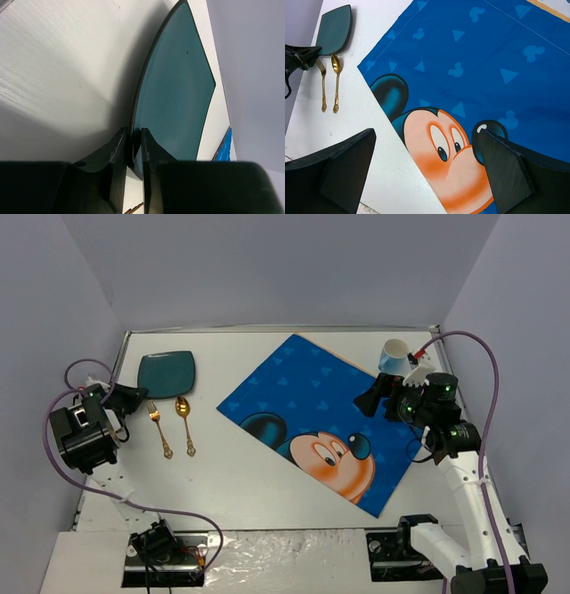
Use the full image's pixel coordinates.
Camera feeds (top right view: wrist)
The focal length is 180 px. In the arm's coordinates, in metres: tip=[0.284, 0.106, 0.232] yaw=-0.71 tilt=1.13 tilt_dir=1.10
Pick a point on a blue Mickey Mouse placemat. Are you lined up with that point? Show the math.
Blue Mickey Mouse placemat: pixel (485, 67)
Spot straight below the gripper: (480, 138)
Gap right in the picture ≈ 0.022 m
Gap up in the picture ≈ 0.148 m
Picture right, in the arm's axes = (cos(yaw), sin(yaw)) = (cos(-0.71), sin(-0.71)) = (0.758, -0.652)
Picture up, in the arm's axes = (-sin(yaw), cos(yaw)) = (0.652, 0.758)
Move = gap right · picture right + gap up · picture up = 0.022 · (0.758, -0.652) + 0.148 · (0.652, 0.758) = (0.113, 0.098) m
New position = tip + move = (0.284, 0.106) + (0.113, 0.098) = (0.397, 0.204) m
Distance to move = √(0.113² + 0.098²) = 0.150 m
Lined up (within 0.02 m)? 0.150 ≥ 0.02, so no
